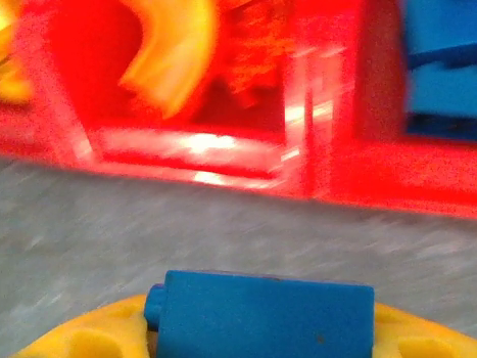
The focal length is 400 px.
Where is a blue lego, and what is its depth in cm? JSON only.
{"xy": [252, 346], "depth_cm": 6.9}
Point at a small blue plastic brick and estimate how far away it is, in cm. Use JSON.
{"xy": [468, 104], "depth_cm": 15.8}
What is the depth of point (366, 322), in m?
0.07
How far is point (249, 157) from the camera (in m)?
0.17
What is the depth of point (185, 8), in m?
0.18
